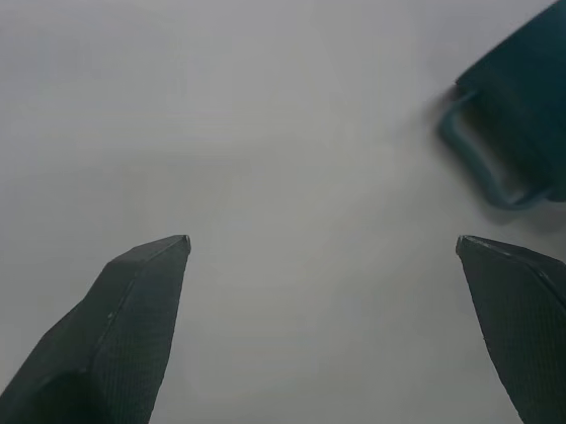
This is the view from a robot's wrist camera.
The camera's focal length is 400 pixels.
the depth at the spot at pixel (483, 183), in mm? 227
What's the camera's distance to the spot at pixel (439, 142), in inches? 9.1
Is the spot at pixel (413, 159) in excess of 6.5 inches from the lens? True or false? true
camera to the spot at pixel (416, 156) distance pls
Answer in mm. 225
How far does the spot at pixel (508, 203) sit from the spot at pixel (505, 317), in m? 0.171
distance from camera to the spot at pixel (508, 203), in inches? 8.8
